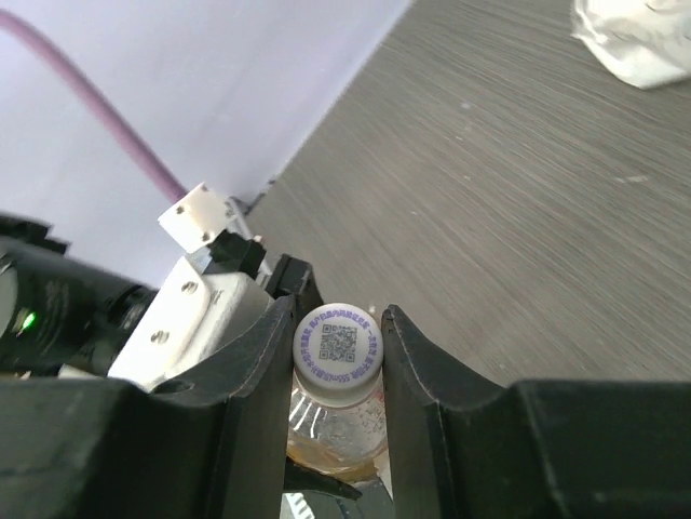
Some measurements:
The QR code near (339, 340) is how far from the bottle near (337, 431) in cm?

Straight line: 5.2 centimeters.

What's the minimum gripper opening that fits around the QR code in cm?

Around 1.0 centimeters, I'd say.

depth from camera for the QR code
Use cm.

I'd estimate 12.7 centimeters.

